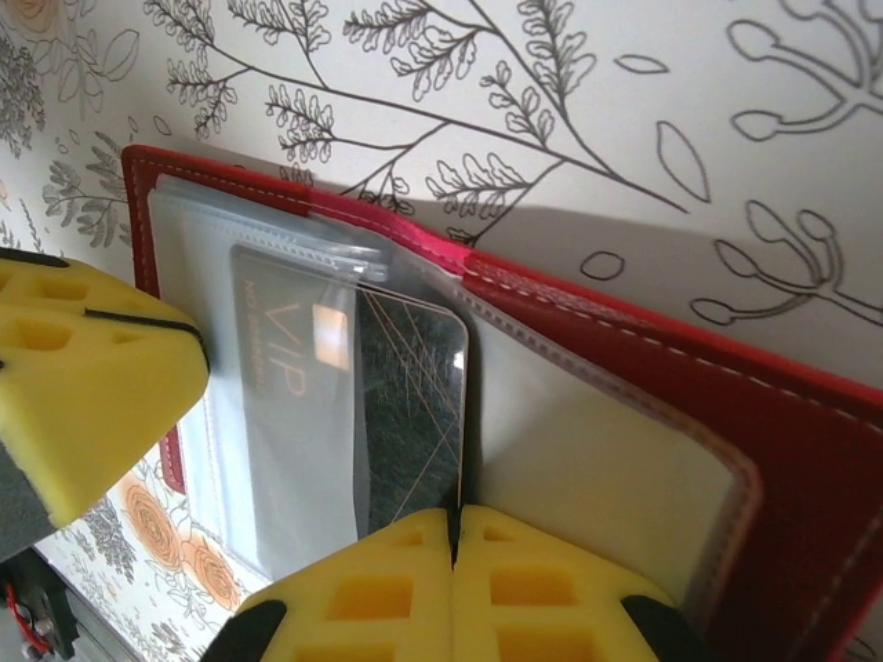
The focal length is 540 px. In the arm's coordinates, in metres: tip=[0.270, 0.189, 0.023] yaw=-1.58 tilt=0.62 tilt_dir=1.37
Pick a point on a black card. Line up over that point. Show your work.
Black card: at (411, 400)
Going straight down, the gripper lands at: (491, 496)
Gap right in the image ~ -0.008 m
Gap up in the image ~ 0.023 m
Image right, in the arm's axes = (cos(yaw), sin(yaw)) = (cos(-1.58), sin(-1.58)) = (-0.009, -1.000)
Image up, in the arm's axes = (-sin(yaw), cos(yaw)) = (1.000, -0.009)
Move = gap right * image right + gap up * image up = -0.008 * (-0.009, -1.000) + 0.023 * (1.000, -0.009) = (0.023, 0.008) m
New position = tip + move = (0.270, 0.189) + (0.023, 0.008) = (0.293, 0.197) m
Length of the move = sqrt(0.023**2 + 0.008**2) = 0.024 m
Lined up before the move (within 0.02 m)? 0.024 >= 0.02, so no
